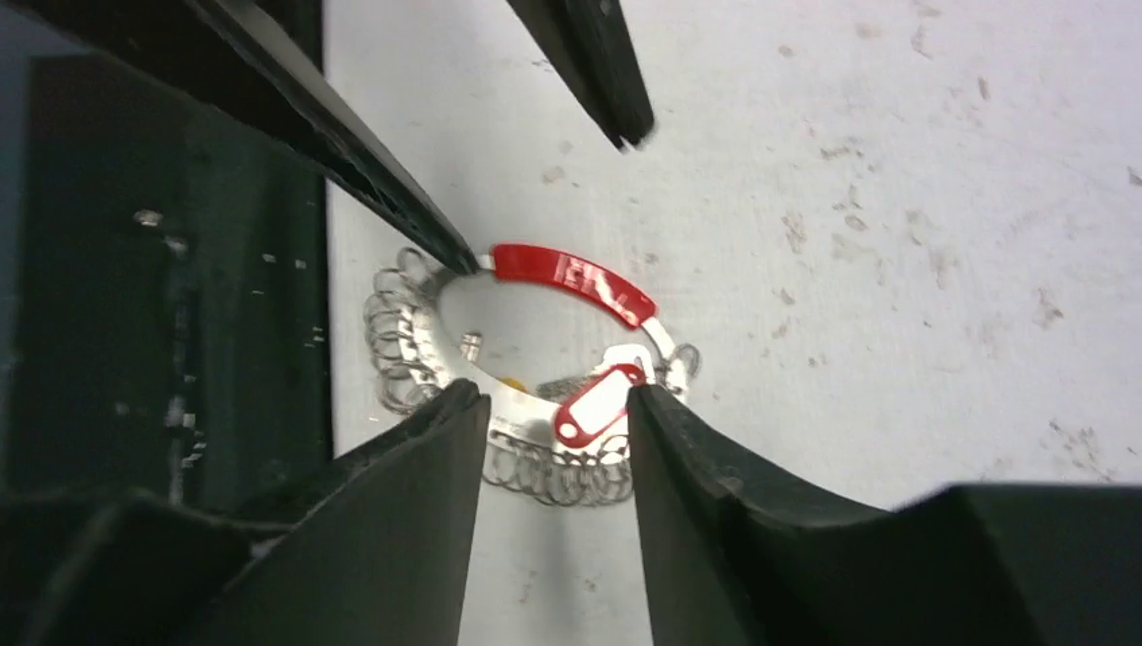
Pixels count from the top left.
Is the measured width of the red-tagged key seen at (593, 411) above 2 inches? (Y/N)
N
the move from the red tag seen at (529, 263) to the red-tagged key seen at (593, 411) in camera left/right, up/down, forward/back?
1.2 inches right, 2.7 inches down and 0.4 inches back
